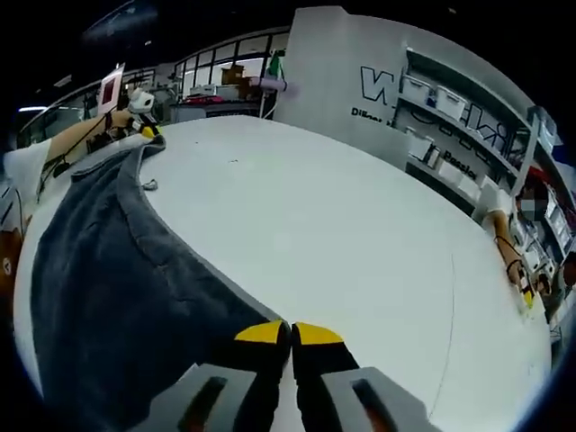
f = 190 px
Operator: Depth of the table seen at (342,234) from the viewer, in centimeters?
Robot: About 27.0cm
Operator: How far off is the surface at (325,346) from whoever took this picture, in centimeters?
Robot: About 7.9cm
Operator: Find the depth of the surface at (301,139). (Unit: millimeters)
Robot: About 695mm
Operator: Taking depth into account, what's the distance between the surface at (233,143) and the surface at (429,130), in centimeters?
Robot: About 234.2cm
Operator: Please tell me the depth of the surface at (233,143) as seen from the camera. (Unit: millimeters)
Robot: About 519mm
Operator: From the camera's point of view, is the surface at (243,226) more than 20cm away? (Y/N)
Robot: Y
